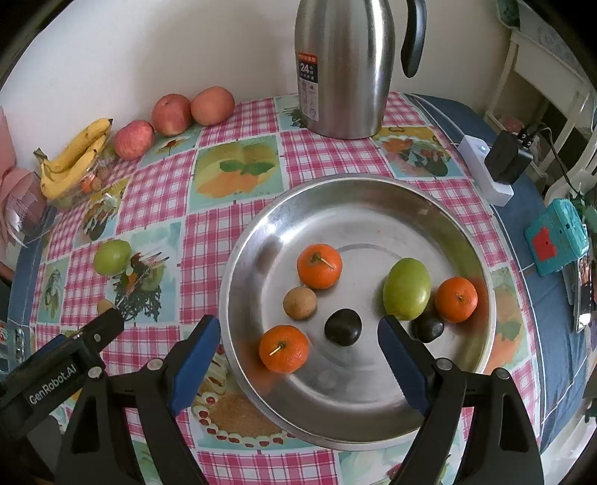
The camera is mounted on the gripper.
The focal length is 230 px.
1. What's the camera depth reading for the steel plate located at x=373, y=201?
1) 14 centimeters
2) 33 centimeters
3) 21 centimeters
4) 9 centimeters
3
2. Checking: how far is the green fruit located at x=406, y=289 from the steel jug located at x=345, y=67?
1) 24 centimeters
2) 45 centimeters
1
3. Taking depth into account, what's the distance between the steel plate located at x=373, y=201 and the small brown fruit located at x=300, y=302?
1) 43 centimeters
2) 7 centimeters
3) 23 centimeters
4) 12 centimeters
4
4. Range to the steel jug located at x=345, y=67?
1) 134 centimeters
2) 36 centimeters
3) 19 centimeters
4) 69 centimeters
3
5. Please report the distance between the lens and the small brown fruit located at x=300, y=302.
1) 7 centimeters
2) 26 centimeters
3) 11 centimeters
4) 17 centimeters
4
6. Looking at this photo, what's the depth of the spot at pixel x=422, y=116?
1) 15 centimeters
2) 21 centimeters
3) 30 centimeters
3
